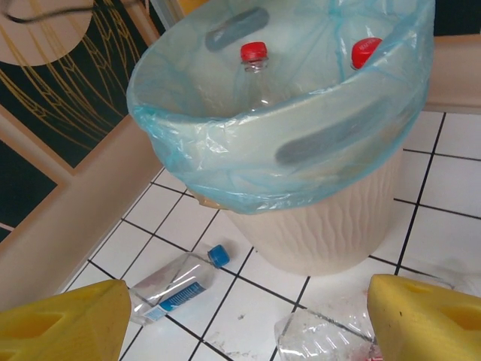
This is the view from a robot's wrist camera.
- how much to move the arm left or right and up or down so it lines up with the crushed bottle
- 9.9 cm to the right and 25.4 cm down
- Sideways, where's the blue-green bag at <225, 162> compared to the fingertips?
- 1.2 cm to the left
- From this vantage point, how far off is the crushed bottle?
- 36.0 cm
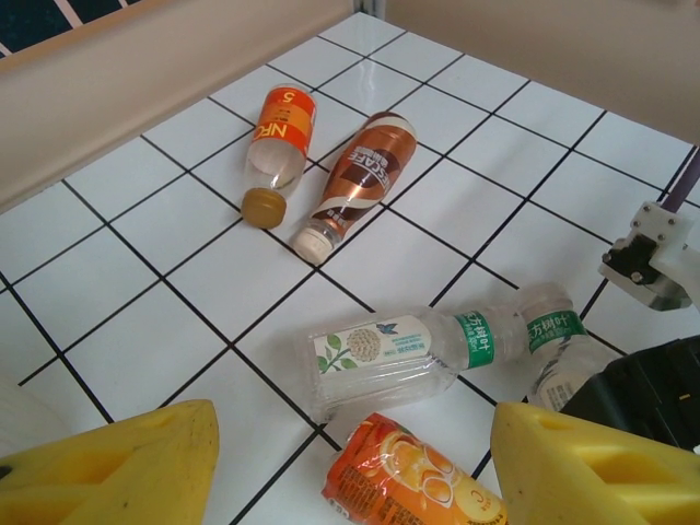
- how much to move the arm left or right and up or down so it lines up with the orange juice bottle at <410, 481>
- 3.2 cm to the right and 13.8 cm down
- Sideways, where's the orange-labelled bottle at <276, 138> compared to the fingertips?
- 7.2 cm to the left
- From this vantage point, how far off is the orange juice bottle at <410, 481>?
- 23.5 cm
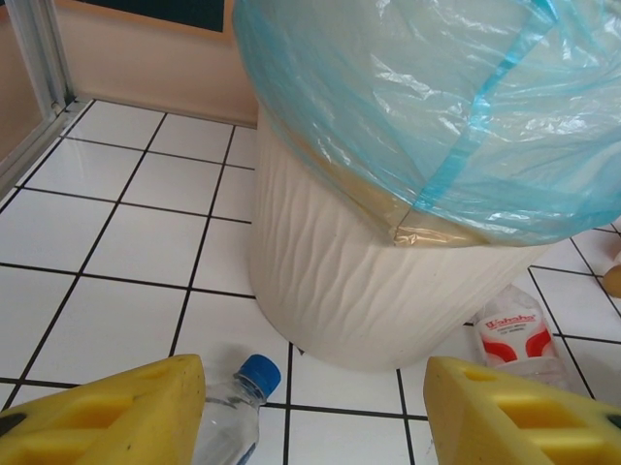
- Sideways, where's the bin at <369, 281> compared to the fingertips?
- 3.5 cm to the right
- From this vantage point, how far off is the bin at <369, 281>?
- 23.5 cm
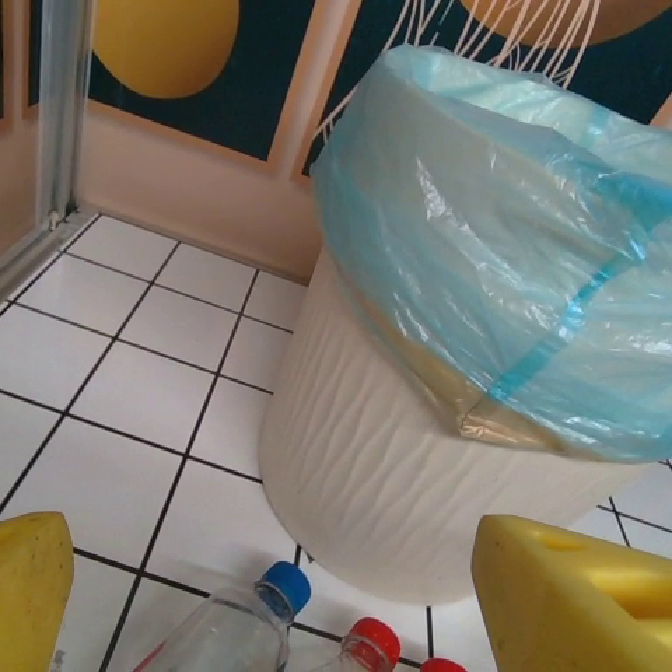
- Sideways, where's the red cap at <375, 640> compared to the fingertips?
- 6.2 cm to the right
- From this vantage point, how far off is the blue-capped bottle at <226, 647>?
- 32.3 cm
